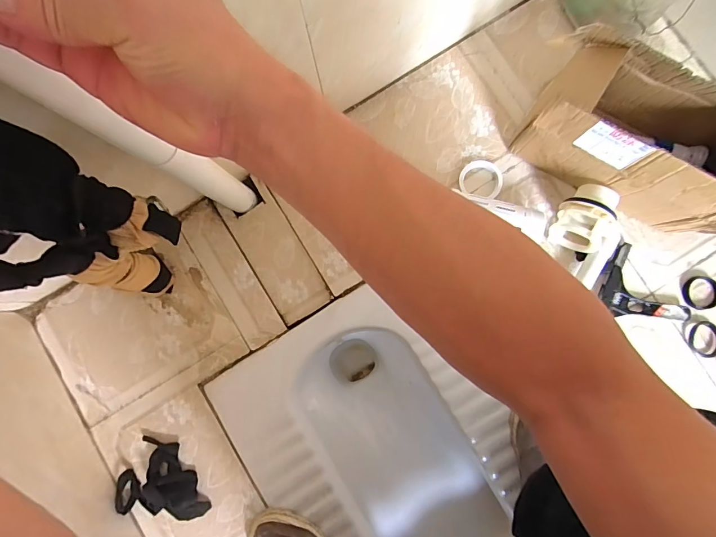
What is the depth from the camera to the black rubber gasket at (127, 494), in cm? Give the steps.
Opposite edges: (129, 468), (125, 515)
Real size across the view ≈ 7.7 cm
Size in pixels = √((129 − 125)² + (515 − 468)²) = 47 px
Focal length ≈ 380 px
Depth = focal length × real size / size in pixels = 380 × 7.7 / 47 = 62.3 cm
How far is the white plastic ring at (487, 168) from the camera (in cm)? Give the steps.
Opposite edges: (458, 179), (503, 179)
Real size across the view ≈ 7.8 cm
Size in pixels = 503 − 458 = 45 px
Depth = focal length × real size / size in pixels = 380 × 7.8 / 45 = 65.9 cm
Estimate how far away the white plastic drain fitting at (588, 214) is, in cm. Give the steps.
Opposite edges: (602, 185), (571, 250)
Real size across the view ≈ 11.5 cm
Size in pixels = √((602 − 571)² + (250 − 185)²) = 72 px
Depth = focal length × real size / size in pixels = 380 × 11.5 / 72 = 60.7 cm
